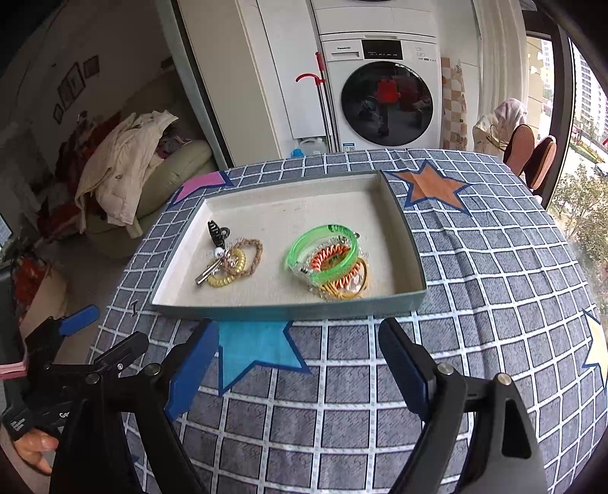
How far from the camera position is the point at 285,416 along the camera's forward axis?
0.162 m

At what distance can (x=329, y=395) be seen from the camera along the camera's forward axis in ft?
0.552

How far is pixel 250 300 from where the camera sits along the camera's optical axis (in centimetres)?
24.6

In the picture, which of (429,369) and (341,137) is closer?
(429,369)

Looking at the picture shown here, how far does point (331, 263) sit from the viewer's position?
23.9 centimetres

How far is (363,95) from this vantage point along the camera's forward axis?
937 mm

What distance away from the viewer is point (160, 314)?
0.851 feet

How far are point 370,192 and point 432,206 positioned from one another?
95 mm

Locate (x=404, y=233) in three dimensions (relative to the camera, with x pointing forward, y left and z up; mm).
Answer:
(234, -116, 28)

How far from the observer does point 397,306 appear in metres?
0.189

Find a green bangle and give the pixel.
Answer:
(323, 253)

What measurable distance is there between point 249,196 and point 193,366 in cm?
31.3

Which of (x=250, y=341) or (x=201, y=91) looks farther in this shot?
(x=201, y=91)

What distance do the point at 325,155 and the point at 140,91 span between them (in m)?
1.654

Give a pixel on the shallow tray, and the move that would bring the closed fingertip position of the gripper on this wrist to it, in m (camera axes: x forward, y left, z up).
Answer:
(289, 310), offset (0.071, 0.008, -0.008)

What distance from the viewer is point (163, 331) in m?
0.241

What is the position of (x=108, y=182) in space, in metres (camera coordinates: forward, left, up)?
(0.793, 0.899, 0.364)

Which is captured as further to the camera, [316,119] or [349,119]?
[316,119]

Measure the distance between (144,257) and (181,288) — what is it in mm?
151
